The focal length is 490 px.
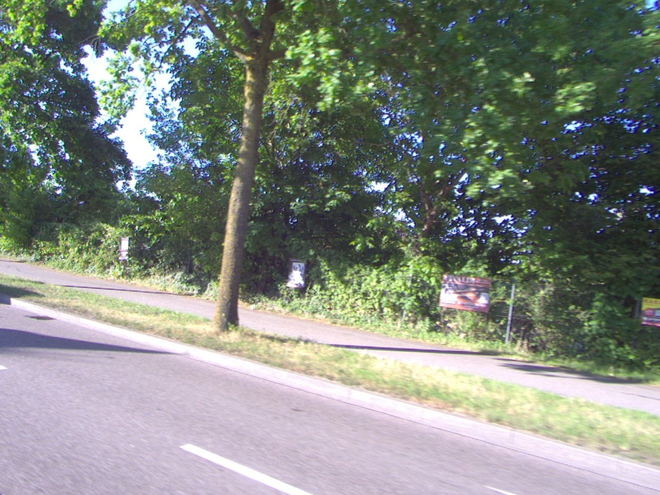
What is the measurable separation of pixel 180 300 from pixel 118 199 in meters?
10.9

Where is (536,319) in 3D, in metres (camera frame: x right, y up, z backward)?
(5.21, -1.77, -12.93)

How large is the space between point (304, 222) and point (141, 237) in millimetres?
6957

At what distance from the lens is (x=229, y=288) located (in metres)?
9.42

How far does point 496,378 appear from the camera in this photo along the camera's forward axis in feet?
29.5

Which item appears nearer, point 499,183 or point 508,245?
point 499,183

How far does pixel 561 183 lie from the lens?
1053cm

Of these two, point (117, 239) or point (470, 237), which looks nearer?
point (470, 237)

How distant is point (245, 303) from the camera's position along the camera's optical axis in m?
15.3

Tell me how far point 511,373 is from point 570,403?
2094 millimetres

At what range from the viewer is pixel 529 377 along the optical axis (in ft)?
31.1

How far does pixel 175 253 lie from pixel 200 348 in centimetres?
1072

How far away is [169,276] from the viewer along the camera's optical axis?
685 inches

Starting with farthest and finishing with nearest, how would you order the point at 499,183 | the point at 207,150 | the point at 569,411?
1. the point at 207,150
2. the point at 499,183
3. the point at 569,411

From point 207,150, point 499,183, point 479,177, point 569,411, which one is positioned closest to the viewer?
point 569,411

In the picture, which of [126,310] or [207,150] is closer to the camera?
[126,310]

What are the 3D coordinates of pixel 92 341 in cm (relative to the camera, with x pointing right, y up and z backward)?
(-402, -152, -793)

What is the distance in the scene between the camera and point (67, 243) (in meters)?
20.2

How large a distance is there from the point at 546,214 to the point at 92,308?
419 inches

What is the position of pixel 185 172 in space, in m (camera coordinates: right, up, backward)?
(-4.70, 2.31, -15.72)

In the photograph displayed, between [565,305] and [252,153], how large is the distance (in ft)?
27.1

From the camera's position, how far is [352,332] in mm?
12638

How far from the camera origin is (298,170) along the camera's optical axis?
1759cm
